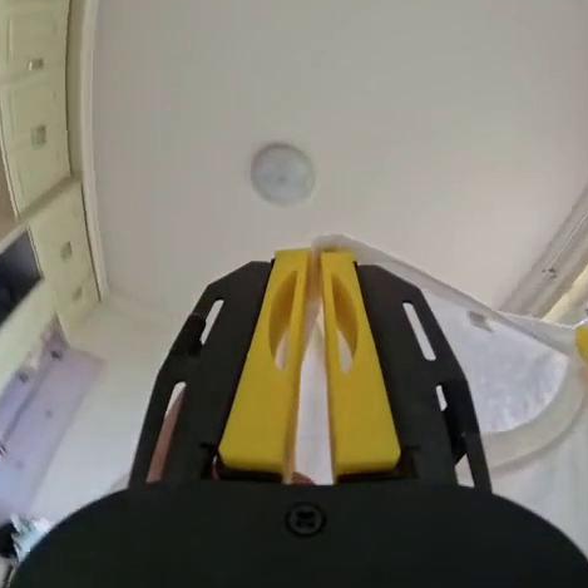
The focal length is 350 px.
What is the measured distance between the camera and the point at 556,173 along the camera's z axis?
1933 mm

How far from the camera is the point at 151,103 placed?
214.8 cm

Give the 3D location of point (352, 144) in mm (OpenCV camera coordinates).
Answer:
(380, -962, 2126)

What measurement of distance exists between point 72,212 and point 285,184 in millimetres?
1828

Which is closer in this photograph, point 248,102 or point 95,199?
point 248,102

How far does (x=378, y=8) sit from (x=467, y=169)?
1.189 meters

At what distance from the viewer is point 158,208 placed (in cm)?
269.1

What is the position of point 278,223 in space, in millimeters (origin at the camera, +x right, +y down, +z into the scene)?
(-115, -521, 2595)

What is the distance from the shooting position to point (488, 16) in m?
1.434

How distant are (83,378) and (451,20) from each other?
3.820m

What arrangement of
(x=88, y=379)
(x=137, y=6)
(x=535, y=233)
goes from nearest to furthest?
1. (x=137, y=6)
2. (x=535, y=233)
3. (x=88, y=379)

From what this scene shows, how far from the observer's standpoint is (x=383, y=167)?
218.1 cm

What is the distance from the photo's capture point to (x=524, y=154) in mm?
1914

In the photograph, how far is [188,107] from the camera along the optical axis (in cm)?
213.3

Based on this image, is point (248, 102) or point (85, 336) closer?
point (248, 102)

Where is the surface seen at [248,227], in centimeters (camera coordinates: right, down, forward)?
(-35.0, -50.3, 265.6)

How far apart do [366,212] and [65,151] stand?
2.425 m

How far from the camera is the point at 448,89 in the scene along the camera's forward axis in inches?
70.03

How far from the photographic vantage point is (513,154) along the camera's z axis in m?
1.934

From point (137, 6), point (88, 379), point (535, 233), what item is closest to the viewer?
point (137, 6)

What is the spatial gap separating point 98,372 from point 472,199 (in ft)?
10.900

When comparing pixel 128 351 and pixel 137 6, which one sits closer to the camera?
pixel 137 6

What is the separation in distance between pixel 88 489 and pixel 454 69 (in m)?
3.788
